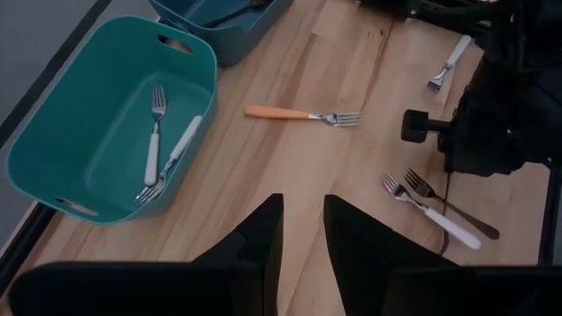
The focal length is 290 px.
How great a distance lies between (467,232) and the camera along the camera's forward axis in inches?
17.43

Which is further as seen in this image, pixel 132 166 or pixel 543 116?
pixel 132 166

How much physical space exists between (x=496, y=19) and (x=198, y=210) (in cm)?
44.6

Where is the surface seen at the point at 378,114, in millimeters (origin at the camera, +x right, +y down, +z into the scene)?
(173, -77, 507)

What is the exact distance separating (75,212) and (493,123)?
1.587ft

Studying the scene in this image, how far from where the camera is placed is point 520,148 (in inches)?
11.87

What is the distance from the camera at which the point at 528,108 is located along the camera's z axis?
0.277 m

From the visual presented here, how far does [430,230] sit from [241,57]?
0.432 meters

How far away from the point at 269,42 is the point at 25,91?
5.071 ft

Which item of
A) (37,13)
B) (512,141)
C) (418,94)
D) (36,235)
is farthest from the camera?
(37,13)

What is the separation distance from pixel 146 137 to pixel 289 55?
11.62 inches

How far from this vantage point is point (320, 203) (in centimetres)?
45.8

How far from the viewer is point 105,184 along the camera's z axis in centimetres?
45.3

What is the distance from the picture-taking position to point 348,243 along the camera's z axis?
0.079m

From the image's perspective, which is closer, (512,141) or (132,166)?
(512,141)

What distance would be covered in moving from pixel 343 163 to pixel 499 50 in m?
0.254

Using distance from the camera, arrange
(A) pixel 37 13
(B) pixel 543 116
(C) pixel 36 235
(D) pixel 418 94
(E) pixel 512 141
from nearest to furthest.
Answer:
(B) pixel 543 116 < (E) pixel 512 141 < (C) pixel 36 235 < (D) pixel 418 94 < (A) pixel 37 13

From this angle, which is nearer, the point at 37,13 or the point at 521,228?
the point at 521,228

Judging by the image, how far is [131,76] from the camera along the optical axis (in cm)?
48.2

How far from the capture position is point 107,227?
0.437 m

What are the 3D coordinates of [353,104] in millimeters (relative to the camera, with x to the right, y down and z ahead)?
(129, -95, 511)

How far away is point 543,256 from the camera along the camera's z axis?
1.451 ft

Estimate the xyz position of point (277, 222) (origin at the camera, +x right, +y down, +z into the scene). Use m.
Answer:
(-0.001, 0.018, 0.081)
